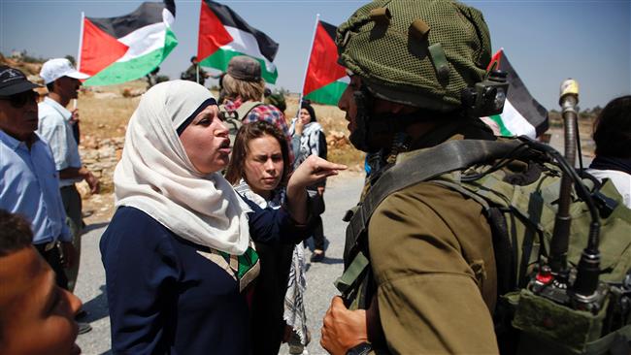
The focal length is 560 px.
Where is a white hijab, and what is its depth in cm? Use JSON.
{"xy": [176, 176], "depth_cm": 166.2}
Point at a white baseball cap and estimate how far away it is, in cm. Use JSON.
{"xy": [59, 70], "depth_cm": 318.2}
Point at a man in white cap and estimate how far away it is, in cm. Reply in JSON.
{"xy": [65, 142], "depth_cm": 304.6}
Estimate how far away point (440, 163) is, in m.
1.36
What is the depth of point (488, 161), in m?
1.42
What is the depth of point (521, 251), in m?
1.32
